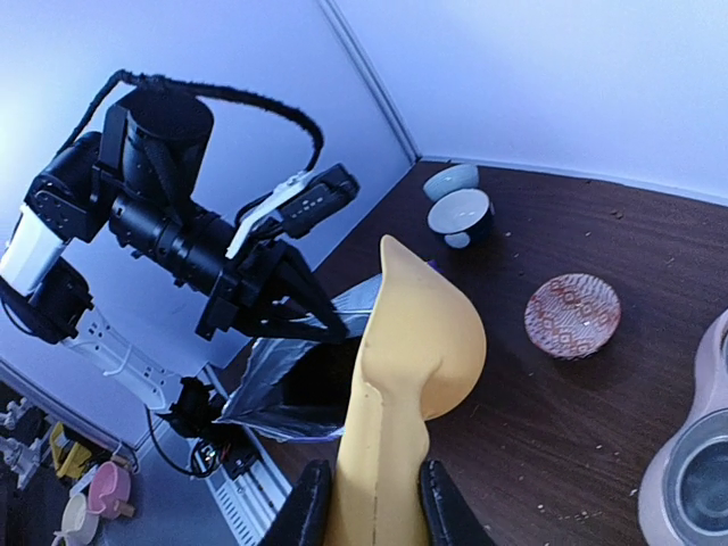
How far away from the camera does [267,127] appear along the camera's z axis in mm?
740

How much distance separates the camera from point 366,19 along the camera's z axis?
71.8cm

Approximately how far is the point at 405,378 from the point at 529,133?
70.4 cm

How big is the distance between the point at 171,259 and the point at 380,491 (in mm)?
238

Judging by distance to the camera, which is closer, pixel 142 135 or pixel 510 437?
pixel 142 135

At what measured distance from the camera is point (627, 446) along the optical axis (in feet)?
1.05

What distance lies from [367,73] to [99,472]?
3.622 feet

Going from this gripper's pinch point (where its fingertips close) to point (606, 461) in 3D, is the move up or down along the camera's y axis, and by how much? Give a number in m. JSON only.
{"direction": "down", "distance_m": 0.150}

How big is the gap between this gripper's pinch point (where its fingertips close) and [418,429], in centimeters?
1.7

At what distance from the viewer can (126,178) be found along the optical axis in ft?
0.73

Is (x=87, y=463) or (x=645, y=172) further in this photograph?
(x=87, y=463)

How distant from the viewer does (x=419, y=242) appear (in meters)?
0.72

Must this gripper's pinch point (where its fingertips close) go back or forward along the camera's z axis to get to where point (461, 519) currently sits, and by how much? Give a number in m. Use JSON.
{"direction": "back", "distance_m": 0.029}

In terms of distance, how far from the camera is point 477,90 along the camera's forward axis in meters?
0.68

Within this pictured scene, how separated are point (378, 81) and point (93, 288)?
77.1 cm

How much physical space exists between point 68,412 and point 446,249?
83.5cm

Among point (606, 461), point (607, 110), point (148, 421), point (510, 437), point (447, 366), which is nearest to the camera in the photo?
point (447, 366)

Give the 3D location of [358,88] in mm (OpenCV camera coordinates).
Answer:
(-26, -430, 844)

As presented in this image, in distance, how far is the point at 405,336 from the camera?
0.12 meters

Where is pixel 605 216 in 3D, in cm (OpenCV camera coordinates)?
(38.1, -8.6, 54.0)

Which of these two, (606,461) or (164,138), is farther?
(606,461)

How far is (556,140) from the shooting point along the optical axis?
63.7cm

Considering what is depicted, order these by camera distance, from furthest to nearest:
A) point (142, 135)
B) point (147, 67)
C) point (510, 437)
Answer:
point (147, 67)
point (510, 437)
point (142, 135)

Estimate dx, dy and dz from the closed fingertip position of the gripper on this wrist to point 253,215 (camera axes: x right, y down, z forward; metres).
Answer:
(-0.077, -0.090, 0.148)

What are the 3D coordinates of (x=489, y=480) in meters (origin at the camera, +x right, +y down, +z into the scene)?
(0.135, 0.238, 0.378)

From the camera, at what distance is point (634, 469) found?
0.30 metres

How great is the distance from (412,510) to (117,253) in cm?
73.6
